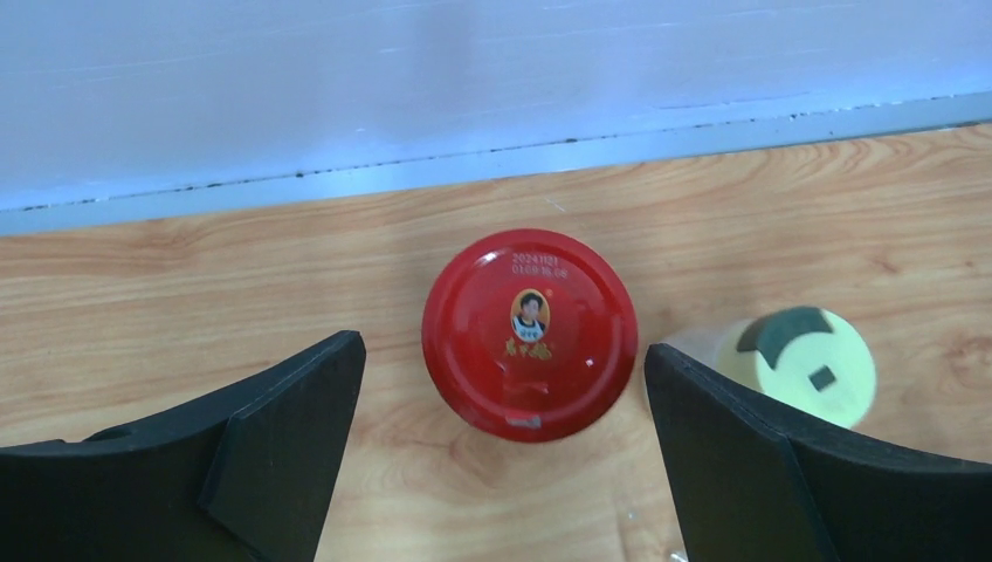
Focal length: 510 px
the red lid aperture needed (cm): 6.4
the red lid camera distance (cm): 14.8
